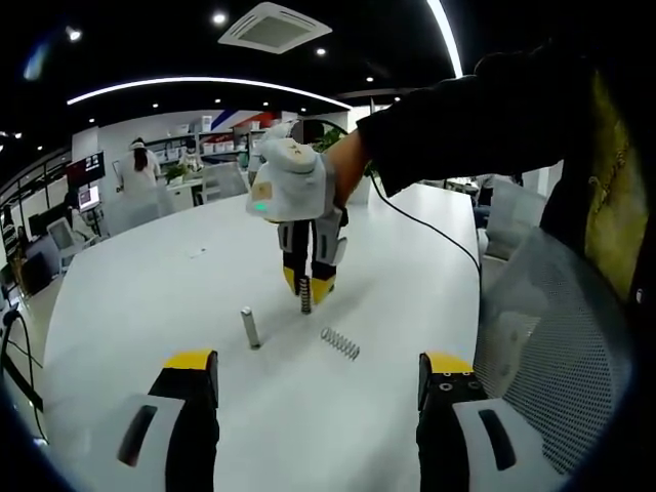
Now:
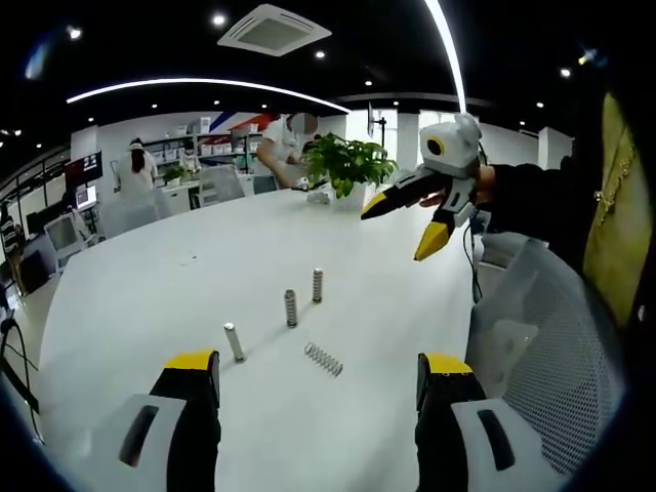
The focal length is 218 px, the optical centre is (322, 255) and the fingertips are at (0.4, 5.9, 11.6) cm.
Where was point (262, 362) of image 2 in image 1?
[278, 348]
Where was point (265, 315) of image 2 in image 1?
[279, 302]
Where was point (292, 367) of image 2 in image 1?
[308, 352]
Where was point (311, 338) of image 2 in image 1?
[326, 323]
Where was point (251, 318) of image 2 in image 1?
[265, 306]
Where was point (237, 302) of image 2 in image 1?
[247, 294]
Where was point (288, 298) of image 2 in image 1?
[302, 285]
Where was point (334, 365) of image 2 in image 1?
[351, 348]
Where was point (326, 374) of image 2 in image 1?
[343, 358]
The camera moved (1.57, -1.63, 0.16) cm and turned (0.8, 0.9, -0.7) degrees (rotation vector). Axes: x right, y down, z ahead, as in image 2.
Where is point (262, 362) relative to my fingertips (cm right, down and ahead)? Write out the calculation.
In image 1: (278, 348)
Lens distortion: too large to triangulate
Depth by eye ~ 23.5 cm
Right of the camera ~ -7.3 cm
Down from the camera ~ 13.0 cm
From the fingertips = (right, down, depth) - fingertips = (-7.3, 13.0, 23.5) - (0.4, 5.9, 11.6) = (-7.7, 7.1, 11.9) cm
Between the fingers? no
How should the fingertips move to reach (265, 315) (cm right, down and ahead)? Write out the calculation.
In image 1: (279, 302)
Lens distortion: too large to triangulate
Depth by eye ~ 31.6 cm
Right of the camera ~ -8.7 cm
Down from the camera ~ 9.1 cm
From the fingertips = (right, down, depth) - fingertips = (-8.7, 9.1, 31.6) - (0.4, 5.9, 11.6) = (-9.1, 3.2, 20.0) cm
Between the fingers? no
